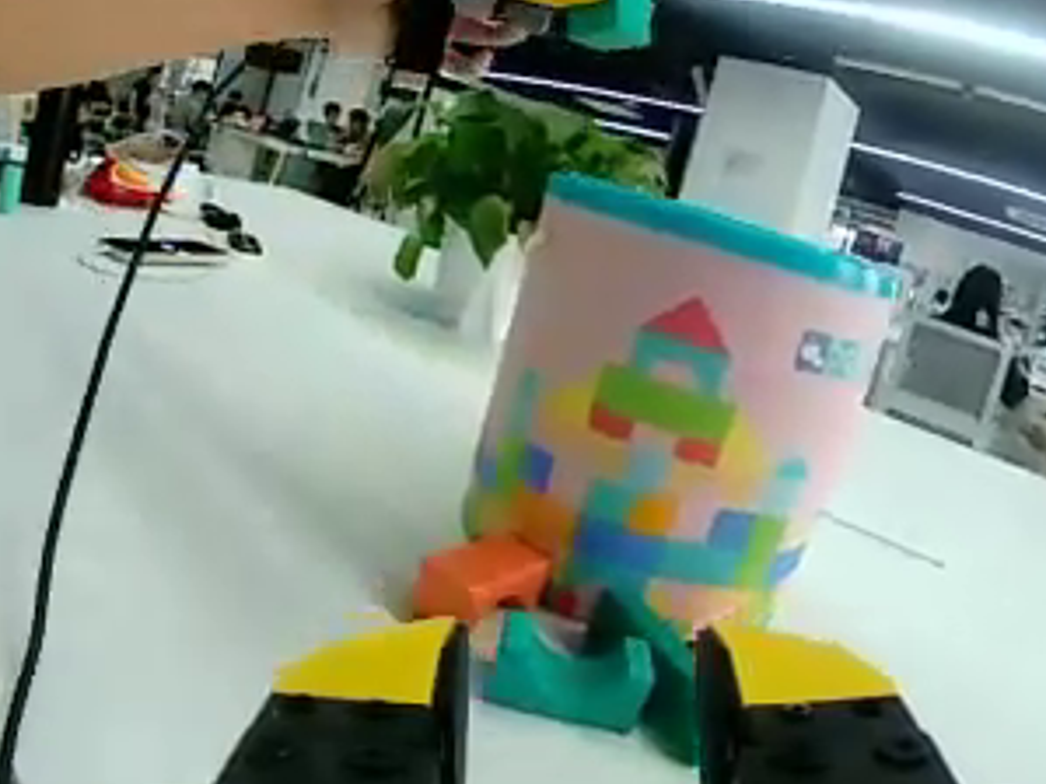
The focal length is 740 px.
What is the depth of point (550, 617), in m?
0.328
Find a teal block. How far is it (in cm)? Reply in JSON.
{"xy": [592, 687], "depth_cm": 25.5}
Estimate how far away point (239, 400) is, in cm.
47.2
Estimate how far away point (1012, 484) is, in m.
0.833
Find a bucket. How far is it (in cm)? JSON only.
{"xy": [687, 362], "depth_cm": 31.1}
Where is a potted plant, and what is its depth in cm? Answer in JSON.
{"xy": [470, 180], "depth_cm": 79.4}
